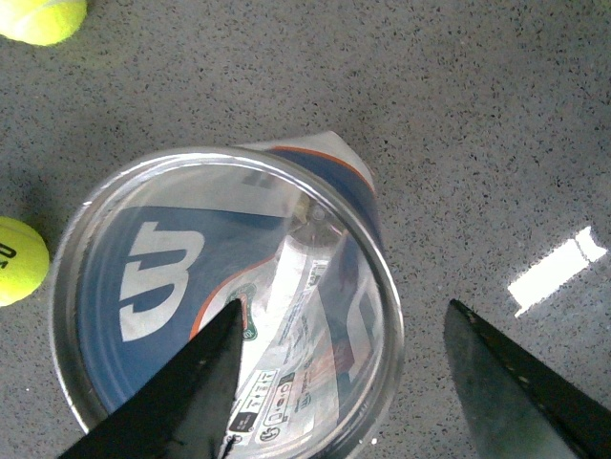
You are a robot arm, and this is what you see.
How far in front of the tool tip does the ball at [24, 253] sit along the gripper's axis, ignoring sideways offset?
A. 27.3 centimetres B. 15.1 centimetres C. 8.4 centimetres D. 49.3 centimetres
B
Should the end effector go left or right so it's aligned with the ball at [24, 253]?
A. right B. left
B
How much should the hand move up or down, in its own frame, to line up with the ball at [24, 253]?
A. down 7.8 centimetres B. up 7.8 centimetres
A
